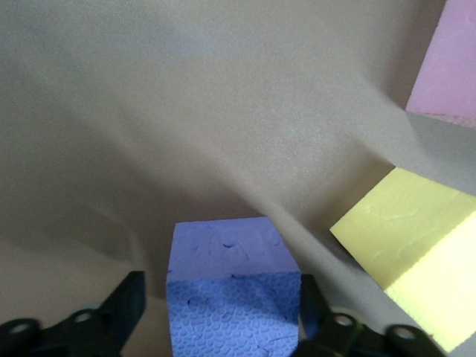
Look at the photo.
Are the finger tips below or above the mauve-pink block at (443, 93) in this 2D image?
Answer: below
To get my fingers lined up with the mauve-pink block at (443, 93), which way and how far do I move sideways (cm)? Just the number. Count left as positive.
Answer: -11.5
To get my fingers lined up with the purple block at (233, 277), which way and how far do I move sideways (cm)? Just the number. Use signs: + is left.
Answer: -0.8
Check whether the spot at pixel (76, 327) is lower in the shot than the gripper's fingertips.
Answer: yes
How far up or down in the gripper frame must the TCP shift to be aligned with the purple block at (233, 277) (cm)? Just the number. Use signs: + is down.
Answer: -2.6
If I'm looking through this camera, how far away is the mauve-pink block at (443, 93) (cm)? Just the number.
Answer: 14.7
